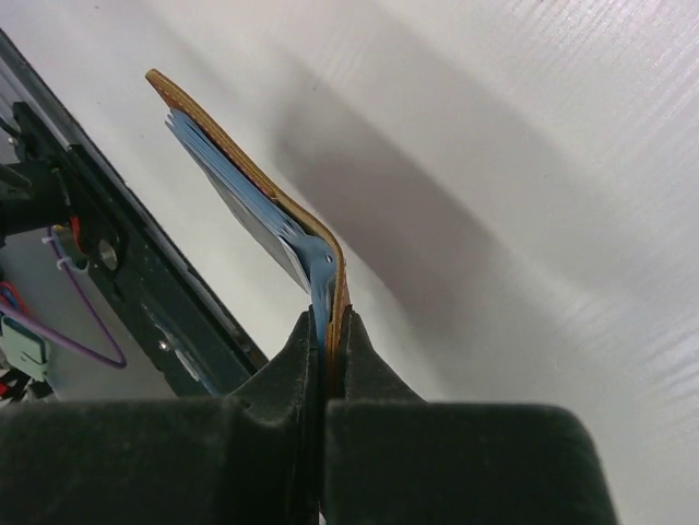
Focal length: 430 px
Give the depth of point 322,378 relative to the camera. about 9.2 cm
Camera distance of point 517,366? about 19.5 cm
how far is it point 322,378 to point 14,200 about 41.0 cm
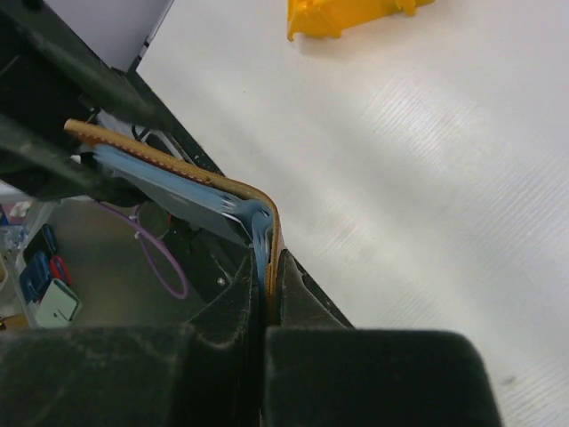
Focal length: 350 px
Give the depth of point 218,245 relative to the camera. about 51.7 cm
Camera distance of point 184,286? about 54.9 cm
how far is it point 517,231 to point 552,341 about 10.1 cm
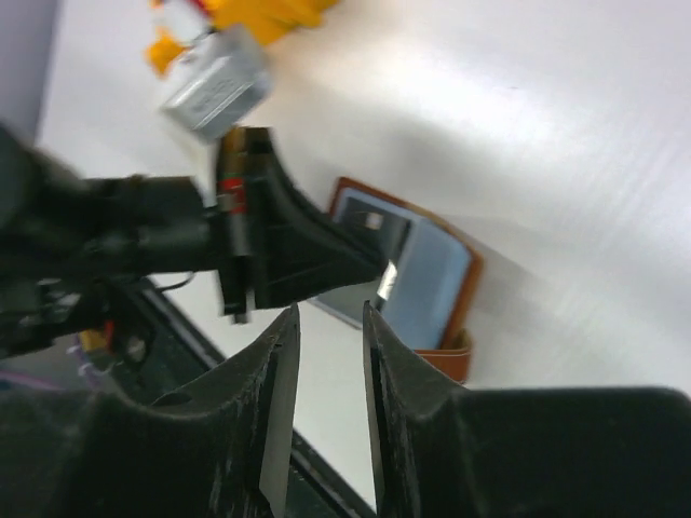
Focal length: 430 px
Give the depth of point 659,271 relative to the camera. about 22.3 cm
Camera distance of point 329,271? about 27.7 cm
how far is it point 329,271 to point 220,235 about 8.3 cm
